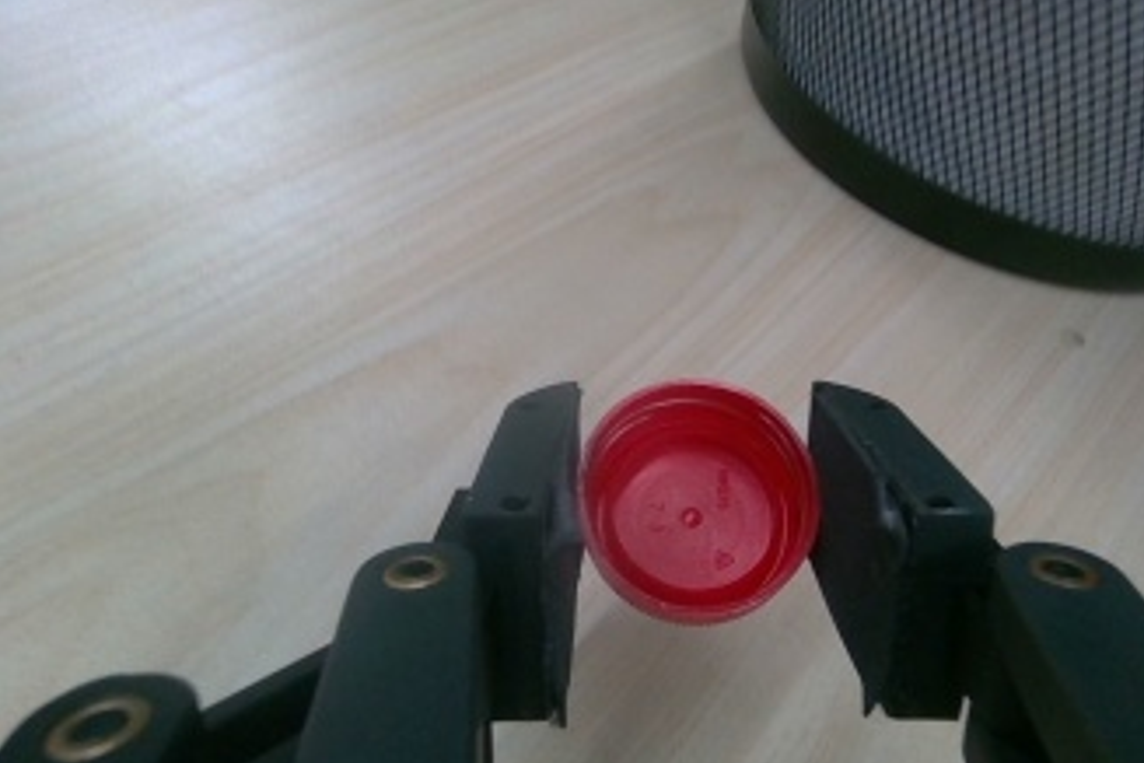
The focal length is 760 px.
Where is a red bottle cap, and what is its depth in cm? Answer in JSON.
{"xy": [697, 502], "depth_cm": 9.6}
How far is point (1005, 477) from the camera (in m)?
0.169
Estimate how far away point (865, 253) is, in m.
0.204
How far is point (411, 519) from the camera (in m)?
0.144
